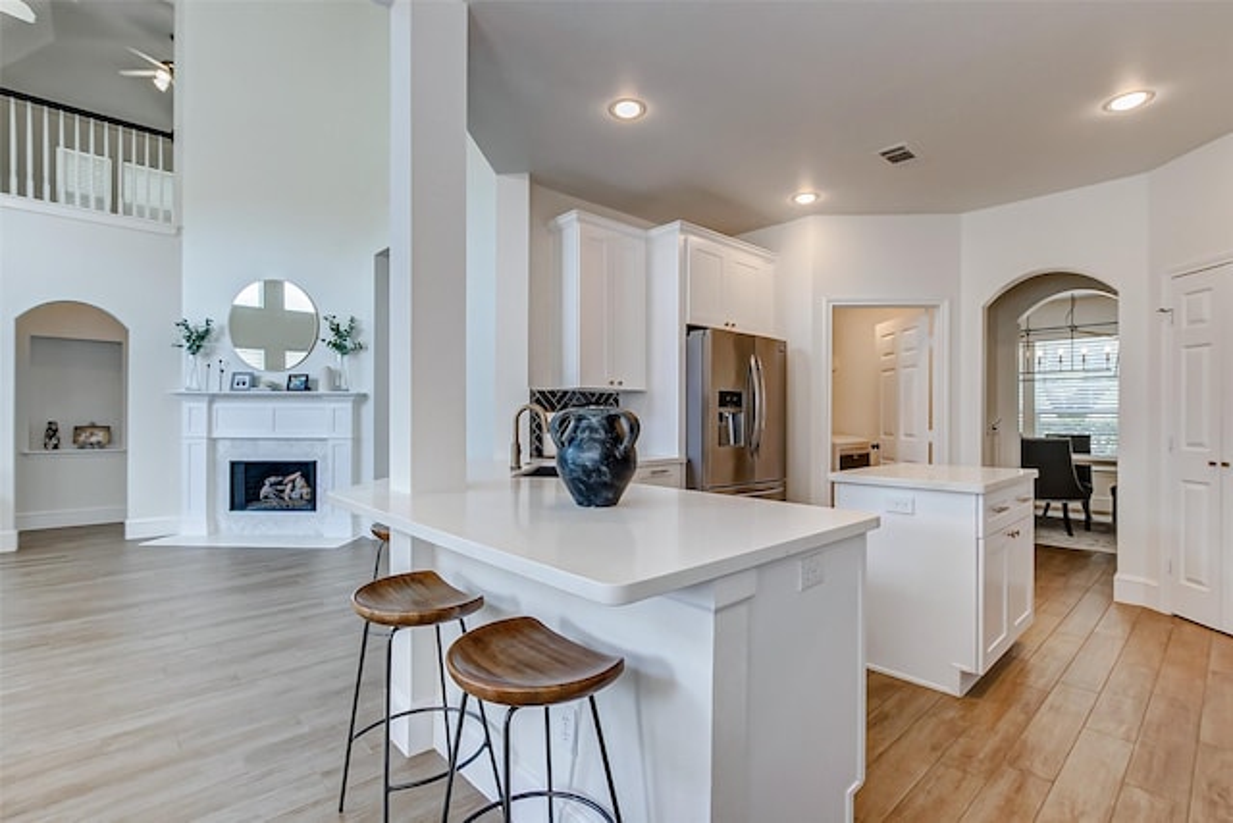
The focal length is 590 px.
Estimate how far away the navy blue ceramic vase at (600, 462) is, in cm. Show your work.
Edge pixels: (596, 405), (596, 507)
Actual size ~ 28.6 cm
Size in the image = 507 - 405 = 102 px
Depth = focal length * actual size / size in the image = 590 * 28.6 / 102 = 165.4 cm
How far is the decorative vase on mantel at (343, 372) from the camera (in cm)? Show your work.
Edge pixels: (344, 354), (344, 390)
Actual size ~ 36.1 cm
Size in the image = 390 - 354 = 36 px
Depth = focal length * actual size / size in the image = 590 * 36.1 / 36 = 591.6 cm
